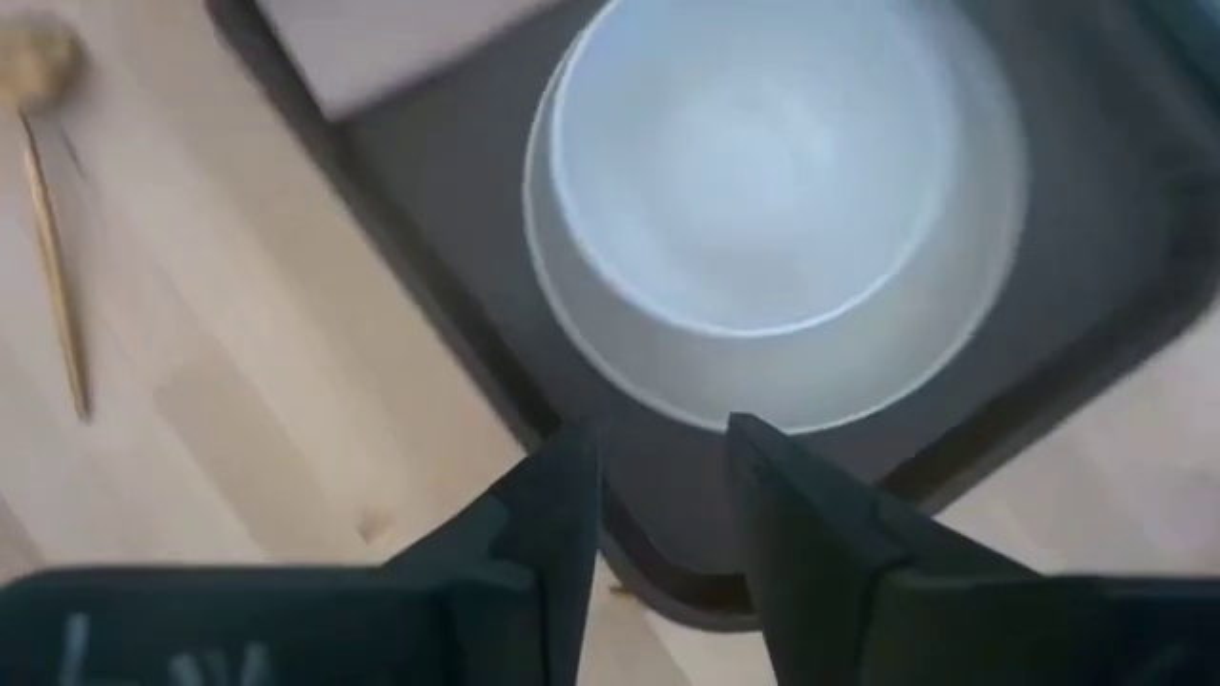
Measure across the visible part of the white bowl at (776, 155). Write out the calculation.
True span ~ 23.7 cm
Edge pixels: (527, 215), (1022, 215)
Span in pixels = 1022 - 527 = 495 px
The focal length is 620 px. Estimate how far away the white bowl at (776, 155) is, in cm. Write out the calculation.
Depth = focal length * true span / span in pixels = 620 * 23.7 / 495 = 29.7 cm
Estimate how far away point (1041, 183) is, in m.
0.309
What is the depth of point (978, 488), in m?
0.305
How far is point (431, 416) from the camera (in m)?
0.312
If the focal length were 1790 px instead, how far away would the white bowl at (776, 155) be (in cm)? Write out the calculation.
Depth = focal length * true span / span in pixels = 1790 * 23.7 / 495 = 85.7 cm
